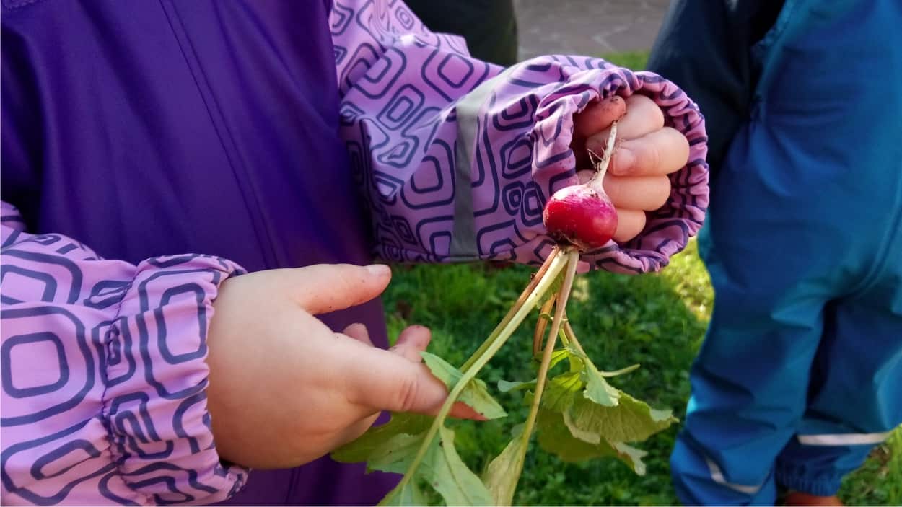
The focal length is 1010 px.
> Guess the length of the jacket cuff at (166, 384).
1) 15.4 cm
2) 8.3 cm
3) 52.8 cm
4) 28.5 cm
2
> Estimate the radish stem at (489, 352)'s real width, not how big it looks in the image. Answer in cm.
0.5 cm
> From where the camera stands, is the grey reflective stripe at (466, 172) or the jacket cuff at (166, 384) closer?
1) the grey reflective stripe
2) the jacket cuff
2
